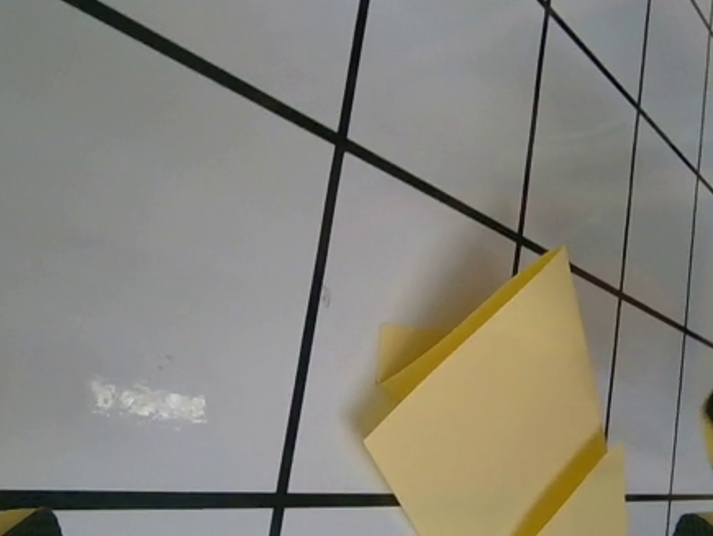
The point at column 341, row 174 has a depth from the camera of 7 inches.
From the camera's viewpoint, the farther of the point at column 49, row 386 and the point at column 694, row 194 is the point at column 694, row 194.
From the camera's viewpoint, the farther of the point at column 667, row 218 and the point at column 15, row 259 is the point at column 667, row 218.
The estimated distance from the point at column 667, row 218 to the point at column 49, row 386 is 14 inches.
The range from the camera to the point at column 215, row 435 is 6 inches.
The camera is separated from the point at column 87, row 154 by 5 inches.
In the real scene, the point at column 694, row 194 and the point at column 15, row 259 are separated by 16 inches, point to point.
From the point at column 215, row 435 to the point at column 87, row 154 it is 3 inches.
